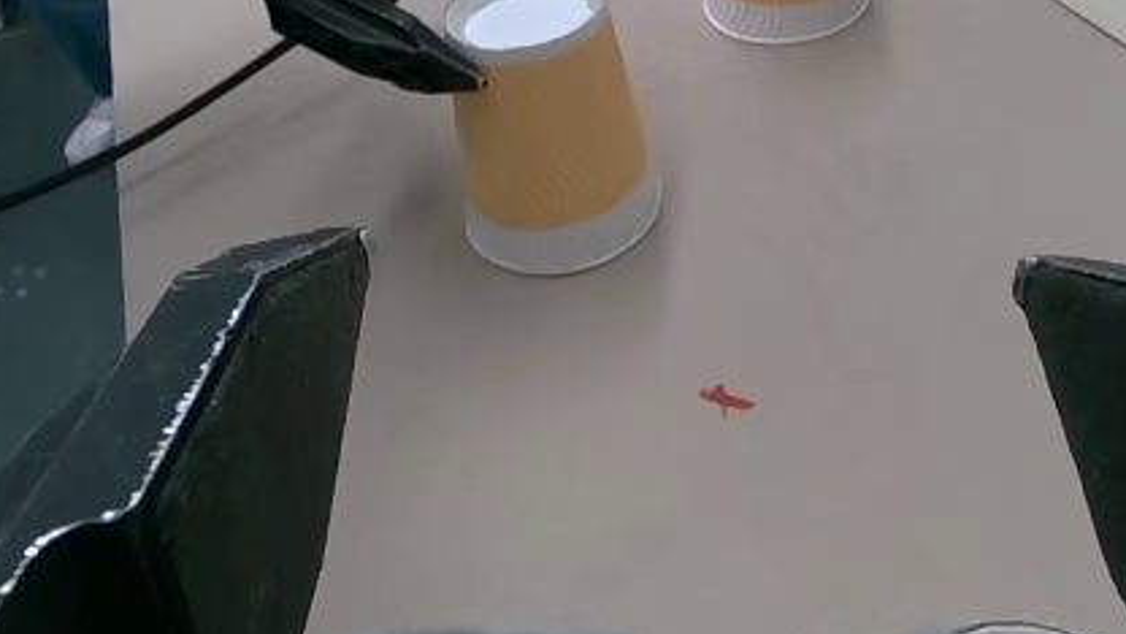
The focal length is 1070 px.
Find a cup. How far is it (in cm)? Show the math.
Location: (564, 193)
Edge pixels: (459, 131), (636, 113)
Size in pixels = √((636 − 459)² + (131 − 113)²) = 178 px
Real size ≈ 6.0 cm
Distance from the camera = focal length × real size ÷ size in pixels = 1070 × 6.0 ÷ 178 = 36.1 cm
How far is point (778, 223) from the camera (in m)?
0.38
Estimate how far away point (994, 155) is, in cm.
38.9
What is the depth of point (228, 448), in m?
0.07
